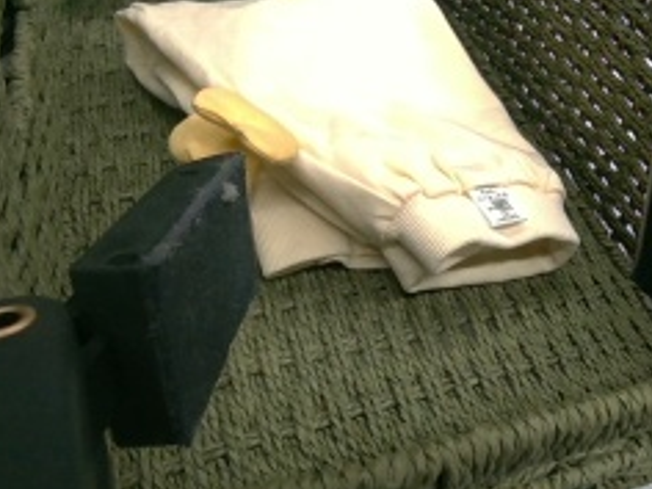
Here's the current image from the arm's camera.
camera depth of the point at (495, 385): 24 centimeters
camera depth of the point at (269, 294): 26 centimeters
camera depth of the point at (117, 205): 29 centimeters
camera depth of the point at (429, 457): 11 centimeters
camera depth of the point at (15, 89): 23 centimeters
camera depth of the point at (377, 189): 23 centimeters
